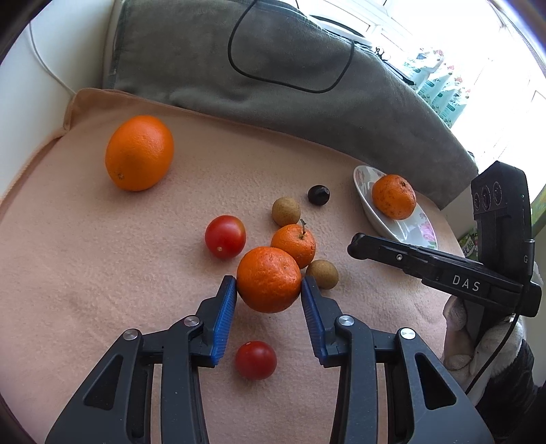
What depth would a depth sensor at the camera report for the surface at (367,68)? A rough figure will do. roughly 21cm
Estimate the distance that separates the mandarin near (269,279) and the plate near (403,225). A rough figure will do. roughly 28cm
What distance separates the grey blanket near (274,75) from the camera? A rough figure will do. roughly 23cm
